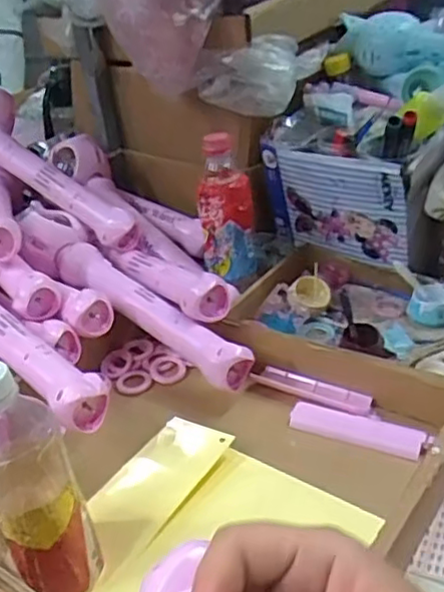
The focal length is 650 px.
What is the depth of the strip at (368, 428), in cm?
56.7
